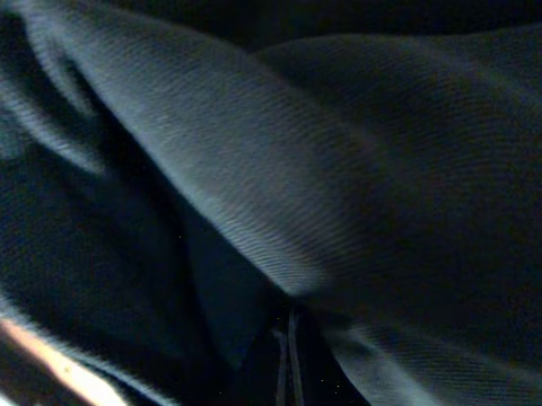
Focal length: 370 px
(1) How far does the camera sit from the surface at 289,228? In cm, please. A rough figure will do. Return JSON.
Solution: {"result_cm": 7}
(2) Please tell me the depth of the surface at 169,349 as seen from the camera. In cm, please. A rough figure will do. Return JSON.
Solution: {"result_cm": 9}
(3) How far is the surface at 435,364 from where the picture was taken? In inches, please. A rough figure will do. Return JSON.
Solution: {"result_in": 3}
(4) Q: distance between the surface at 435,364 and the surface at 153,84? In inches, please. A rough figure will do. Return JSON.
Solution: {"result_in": 3}
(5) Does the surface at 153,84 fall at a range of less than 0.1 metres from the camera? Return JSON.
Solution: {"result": true}
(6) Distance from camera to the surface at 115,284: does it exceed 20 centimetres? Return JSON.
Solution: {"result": false}
